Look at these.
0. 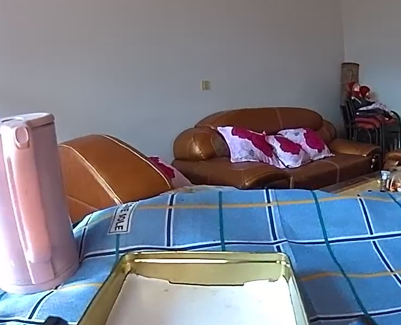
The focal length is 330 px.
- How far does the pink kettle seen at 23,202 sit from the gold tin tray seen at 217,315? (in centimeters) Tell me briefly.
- 24 cm or so.
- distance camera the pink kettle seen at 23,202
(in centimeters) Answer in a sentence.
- I'd estimate 32 cm.
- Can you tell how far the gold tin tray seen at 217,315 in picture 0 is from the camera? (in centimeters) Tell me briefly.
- 32 cm from the camera.
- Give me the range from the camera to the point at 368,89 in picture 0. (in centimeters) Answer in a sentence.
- Its depth is about 395 cm.
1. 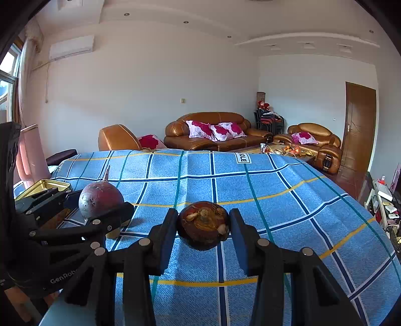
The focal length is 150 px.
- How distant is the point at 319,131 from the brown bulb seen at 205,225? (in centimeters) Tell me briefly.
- Around 370 cm.
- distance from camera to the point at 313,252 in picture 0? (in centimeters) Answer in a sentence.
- The camera is 43 cm from the point at 313,252 in picture 0.
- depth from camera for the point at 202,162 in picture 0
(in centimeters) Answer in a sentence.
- It's roughly 263 cm from the lens.
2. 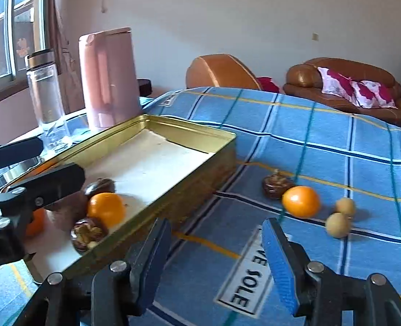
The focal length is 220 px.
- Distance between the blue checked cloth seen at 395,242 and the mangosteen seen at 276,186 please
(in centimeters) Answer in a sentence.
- My estimate is 16 cm.
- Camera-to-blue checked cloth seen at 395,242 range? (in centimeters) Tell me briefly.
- About 16 cm from the camera.
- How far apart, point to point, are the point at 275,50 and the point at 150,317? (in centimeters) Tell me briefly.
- Just about 279 cm.
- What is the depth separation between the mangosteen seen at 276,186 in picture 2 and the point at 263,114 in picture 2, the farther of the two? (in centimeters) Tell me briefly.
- Estimated 15 cm.
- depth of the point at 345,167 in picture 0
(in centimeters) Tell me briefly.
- Around 285 cm.
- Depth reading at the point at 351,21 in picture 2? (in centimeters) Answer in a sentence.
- It's 208 cm away.
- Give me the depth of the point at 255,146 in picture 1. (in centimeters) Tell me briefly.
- Approximately 280 cm.
